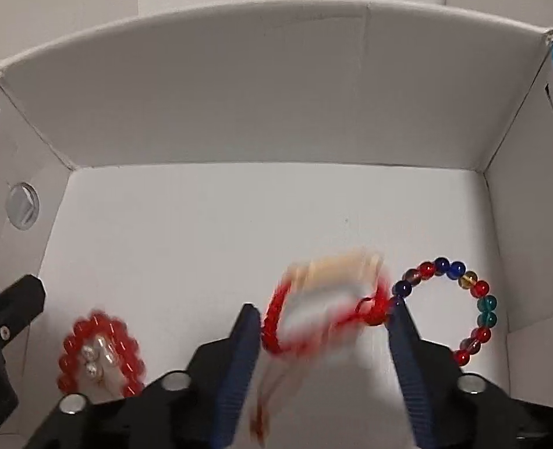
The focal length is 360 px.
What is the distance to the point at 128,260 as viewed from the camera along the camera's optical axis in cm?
22.6

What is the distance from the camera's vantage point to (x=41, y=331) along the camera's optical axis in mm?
213

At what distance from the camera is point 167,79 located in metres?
0.18

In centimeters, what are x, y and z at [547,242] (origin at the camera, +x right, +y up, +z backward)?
(12.6, -0.8, -13.3)

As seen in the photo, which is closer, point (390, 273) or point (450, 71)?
point (450, 71)

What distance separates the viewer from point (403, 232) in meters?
0.21

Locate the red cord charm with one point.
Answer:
(319,306)

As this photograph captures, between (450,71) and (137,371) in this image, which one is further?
(137,371)

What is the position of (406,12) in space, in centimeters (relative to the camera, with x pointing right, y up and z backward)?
(5.3, 9.4, -13.0)

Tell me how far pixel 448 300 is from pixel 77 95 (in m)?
0.26

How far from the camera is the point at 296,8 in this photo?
138mm

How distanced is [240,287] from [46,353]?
15.6cm

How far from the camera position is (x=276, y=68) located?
0.561ft

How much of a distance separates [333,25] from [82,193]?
22.4 cm

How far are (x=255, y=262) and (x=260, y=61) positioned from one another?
11.3cm

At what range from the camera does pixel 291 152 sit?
0.23 m

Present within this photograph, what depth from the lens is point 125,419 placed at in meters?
0.07

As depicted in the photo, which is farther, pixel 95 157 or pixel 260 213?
pixel 95 157
